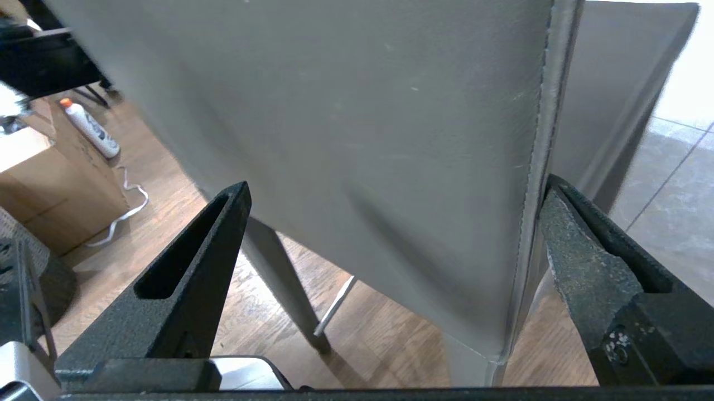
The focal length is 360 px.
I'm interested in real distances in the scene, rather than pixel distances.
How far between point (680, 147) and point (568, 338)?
60.8 centimetres

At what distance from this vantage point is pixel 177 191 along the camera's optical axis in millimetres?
1495

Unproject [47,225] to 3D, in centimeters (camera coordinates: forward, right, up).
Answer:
(129.8, -114.9, -8.1)

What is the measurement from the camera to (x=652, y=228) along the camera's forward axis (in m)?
0.779

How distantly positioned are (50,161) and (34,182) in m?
0.091

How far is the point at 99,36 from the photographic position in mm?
227

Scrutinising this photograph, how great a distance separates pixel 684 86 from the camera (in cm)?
102.1

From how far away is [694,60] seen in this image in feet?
3.529

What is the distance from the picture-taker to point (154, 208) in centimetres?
146.3

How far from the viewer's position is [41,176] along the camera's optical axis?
1208 mm

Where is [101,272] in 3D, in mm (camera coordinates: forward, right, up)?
(1313, -957, -255)

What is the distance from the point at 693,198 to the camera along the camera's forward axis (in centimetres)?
80.0

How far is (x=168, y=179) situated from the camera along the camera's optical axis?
1571 millimetres

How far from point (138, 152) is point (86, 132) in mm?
238

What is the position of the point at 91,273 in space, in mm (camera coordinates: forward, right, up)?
(1318, -999, -263)

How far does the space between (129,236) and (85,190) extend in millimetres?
229

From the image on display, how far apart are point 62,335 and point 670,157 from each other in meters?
1.845

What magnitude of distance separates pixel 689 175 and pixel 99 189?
1.848m
